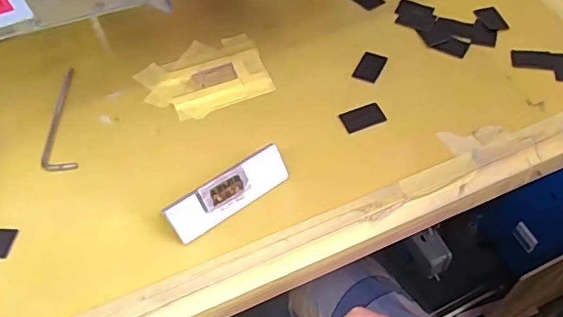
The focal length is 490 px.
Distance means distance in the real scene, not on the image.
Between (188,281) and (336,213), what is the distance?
0.111m

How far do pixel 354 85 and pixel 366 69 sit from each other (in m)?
0.022

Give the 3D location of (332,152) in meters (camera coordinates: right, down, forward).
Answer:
(0.041, -0.005, 0.388)

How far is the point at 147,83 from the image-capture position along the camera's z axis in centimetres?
44.9

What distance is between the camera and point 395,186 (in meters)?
0.357

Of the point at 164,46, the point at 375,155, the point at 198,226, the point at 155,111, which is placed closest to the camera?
the point at 198,226

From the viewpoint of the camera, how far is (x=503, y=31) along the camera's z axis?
449 millimetres

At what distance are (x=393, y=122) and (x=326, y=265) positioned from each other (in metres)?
0.131

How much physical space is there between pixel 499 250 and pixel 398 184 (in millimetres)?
834

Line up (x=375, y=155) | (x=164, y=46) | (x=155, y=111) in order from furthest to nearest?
(x=164, y=46) → (x=155, y=111) → (x=375, y=155)

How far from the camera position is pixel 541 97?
1.303ft

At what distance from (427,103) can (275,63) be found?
14.2 centimetres

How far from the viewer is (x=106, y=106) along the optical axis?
434 mm

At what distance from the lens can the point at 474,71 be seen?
423 mm

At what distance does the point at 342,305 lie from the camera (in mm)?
533

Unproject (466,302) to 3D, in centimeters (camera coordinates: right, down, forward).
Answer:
(42.8, 33.3, 108.7)

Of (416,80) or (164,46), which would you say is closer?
(416,80)

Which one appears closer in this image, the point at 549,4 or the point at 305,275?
the point at 305,275

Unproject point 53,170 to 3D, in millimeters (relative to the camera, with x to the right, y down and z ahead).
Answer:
(-176, 9, 398)

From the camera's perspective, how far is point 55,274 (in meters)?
0.350

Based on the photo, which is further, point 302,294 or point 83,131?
point 302,294

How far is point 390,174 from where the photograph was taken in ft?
1.222

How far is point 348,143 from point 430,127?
69 mm
